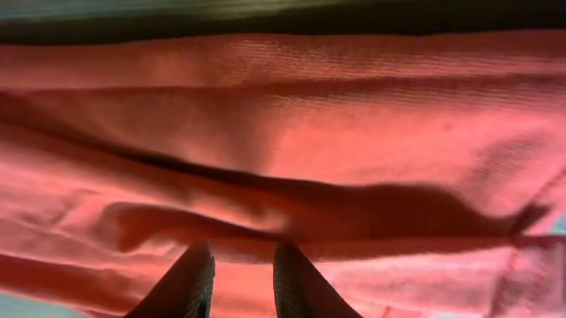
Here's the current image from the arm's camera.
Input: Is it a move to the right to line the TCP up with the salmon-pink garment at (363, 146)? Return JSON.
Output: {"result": true}
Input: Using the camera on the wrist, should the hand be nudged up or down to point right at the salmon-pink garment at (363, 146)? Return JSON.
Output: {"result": "up"}
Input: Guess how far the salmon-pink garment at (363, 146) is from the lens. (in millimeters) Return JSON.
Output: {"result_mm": 91}
